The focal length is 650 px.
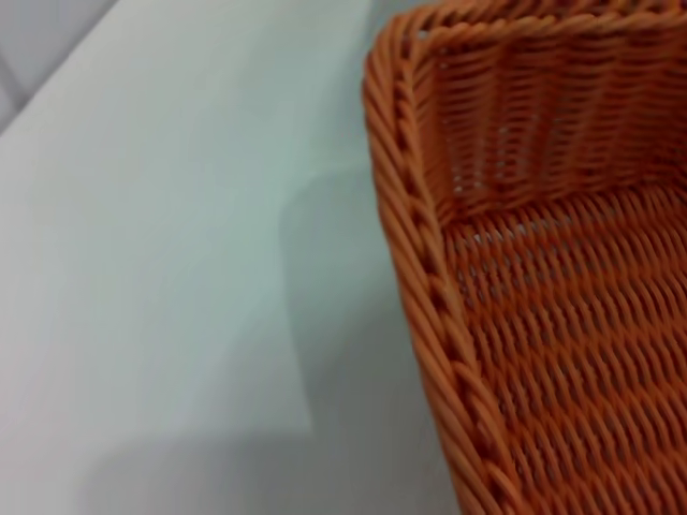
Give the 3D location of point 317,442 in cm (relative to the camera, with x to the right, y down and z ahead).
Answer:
(-0.9, 8.9, 31.9)

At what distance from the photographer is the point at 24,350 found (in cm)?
34.9

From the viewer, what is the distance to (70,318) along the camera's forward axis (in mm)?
358

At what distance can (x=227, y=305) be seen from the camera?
35.9 centimetres

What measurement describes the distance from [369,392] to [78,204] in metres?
0.206

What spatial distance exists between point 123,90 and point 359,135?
0.155 metres

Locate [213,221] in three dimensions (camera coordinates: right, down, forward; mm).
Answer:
(-73, -23, 387)

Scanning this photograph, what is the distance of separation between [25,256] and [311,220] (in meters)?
0.164

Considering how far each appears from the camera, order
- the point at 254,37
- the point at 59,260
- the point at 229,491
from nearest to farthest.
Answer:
the point at 229,491, the point at 59,260, the point at 254,37

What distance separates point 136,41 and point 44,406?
0.813 ft

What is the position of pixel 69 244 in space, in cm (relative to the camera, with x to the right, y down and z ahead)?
(-15.4, -0.9, 38.0)

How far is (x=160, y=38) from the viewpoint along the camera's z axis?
44.6 cm

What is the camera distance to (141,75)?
0.433m

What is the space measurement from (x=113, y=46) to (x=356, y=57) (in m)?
0.164

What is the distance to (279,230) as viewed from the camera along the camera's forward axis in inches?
15.06

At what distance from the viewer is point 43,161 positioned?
15.88 inches

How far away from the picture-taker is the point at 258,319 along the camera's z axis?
35.3cm

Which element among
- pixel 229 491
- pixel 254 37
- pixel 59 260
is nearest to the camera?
pixel 229 491

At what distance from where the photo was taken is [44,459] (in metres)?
0.324

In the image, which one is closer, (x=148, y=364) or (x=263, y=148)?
(x=148, y=364)

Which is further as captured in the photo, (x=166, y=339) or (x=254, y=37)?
(x=254, y=37)

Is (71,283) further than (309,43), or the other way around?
(309,43)
